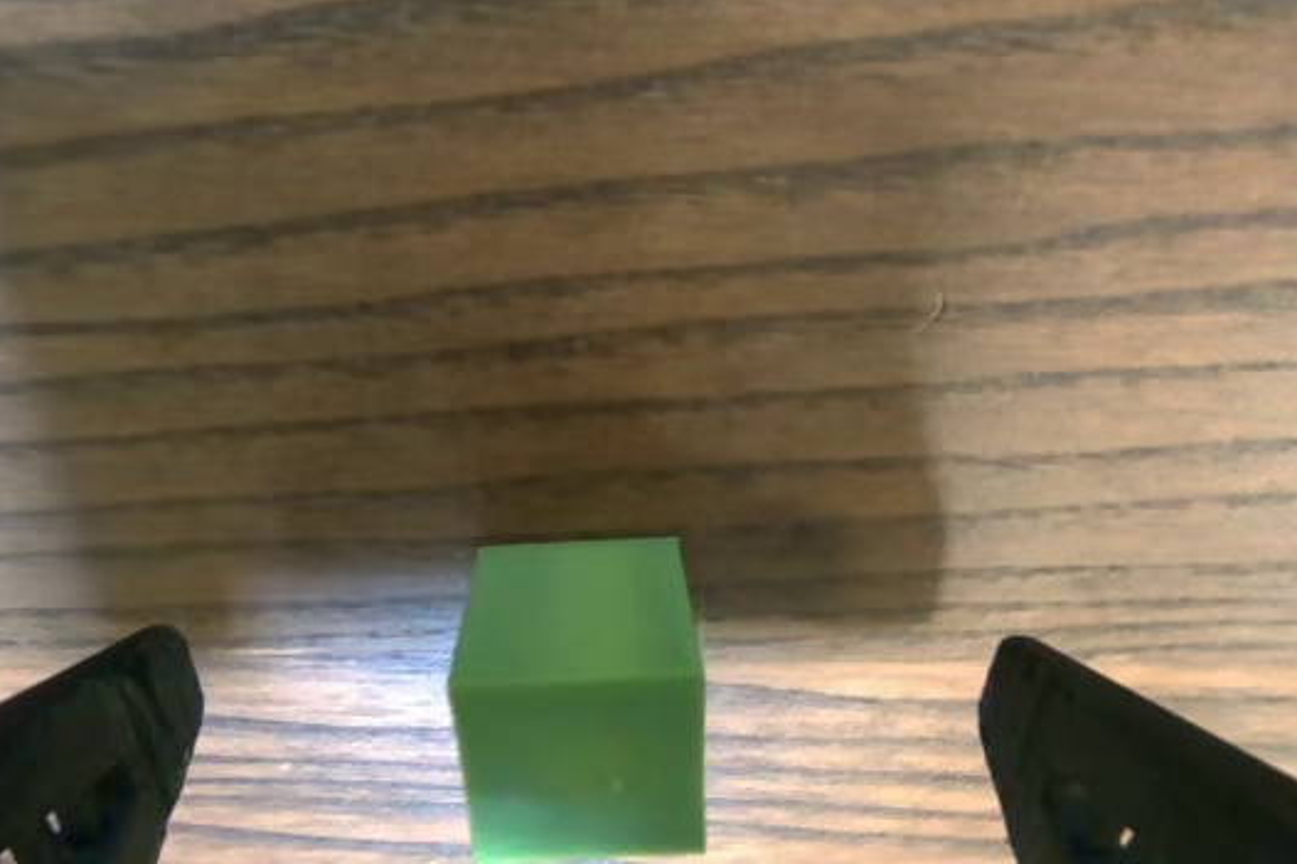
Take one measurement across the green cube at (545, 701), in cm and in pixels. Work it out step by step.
Real size ≈ 2.6 cm
Edges: (452, 707), (705, 693)
Size in pixels = √((705 − 452)² + (707 − 693)²) = 253 px
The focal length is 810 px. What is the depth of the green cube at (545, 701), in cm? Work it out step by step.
Distance = focal length × real size ÷ size in pixels = 810 × 2.6 ÷ 253 = 8.3 cm
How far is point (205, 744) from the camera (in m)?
0.122
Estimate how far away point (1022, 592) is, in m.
0.111
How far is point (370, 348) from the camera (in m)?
0.098
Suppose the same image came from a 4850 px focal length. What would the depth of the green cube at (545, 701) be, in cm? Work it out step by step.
Distance = focal length × real size ÷ size in pixels = 4850 × 2.6 ÷ 253 = 49.8 cm
